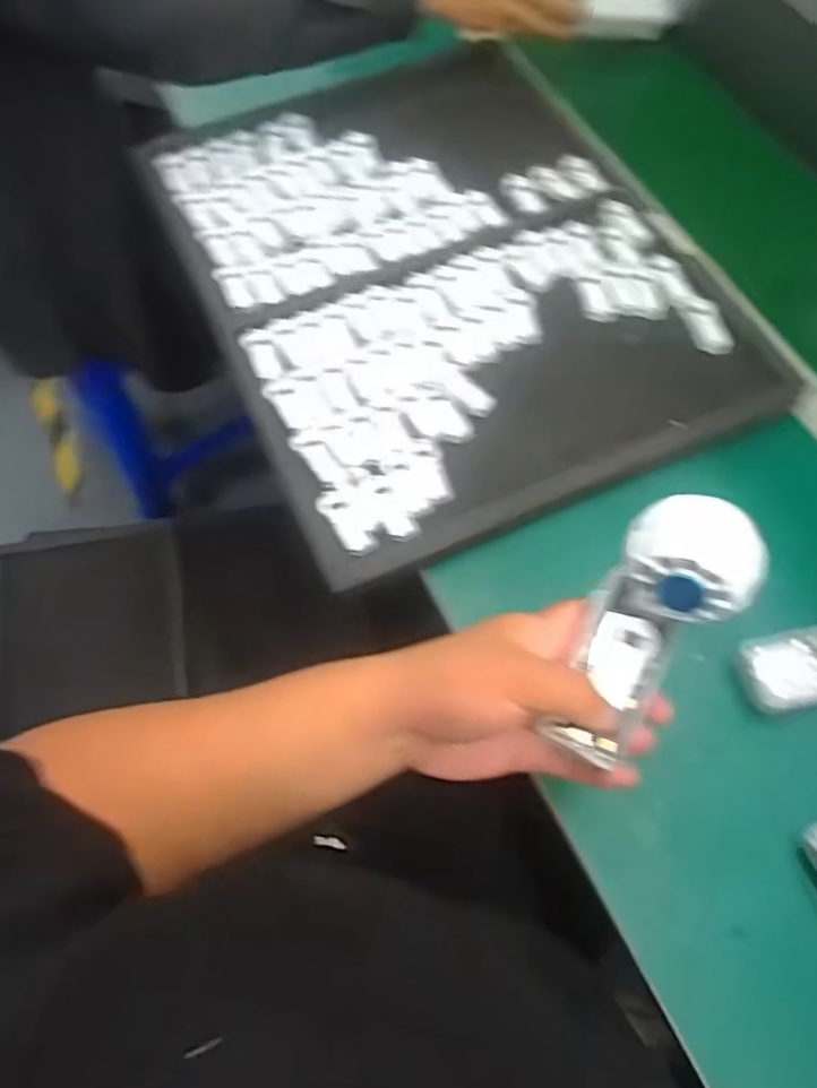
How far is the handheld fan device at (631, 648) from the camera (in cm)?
38.7
